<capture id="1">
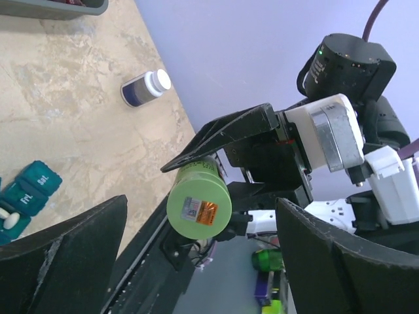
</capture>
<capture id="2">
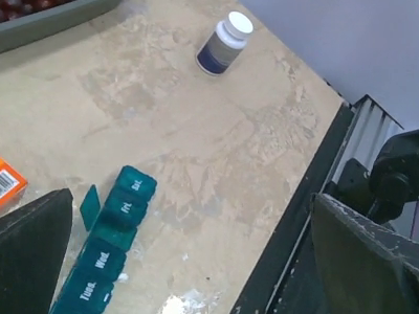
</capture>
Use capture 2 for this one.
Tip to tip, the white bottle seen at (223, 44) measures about 9.5 cm.
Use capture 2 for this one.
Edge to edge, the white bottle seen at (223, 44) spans 4.7 cm.
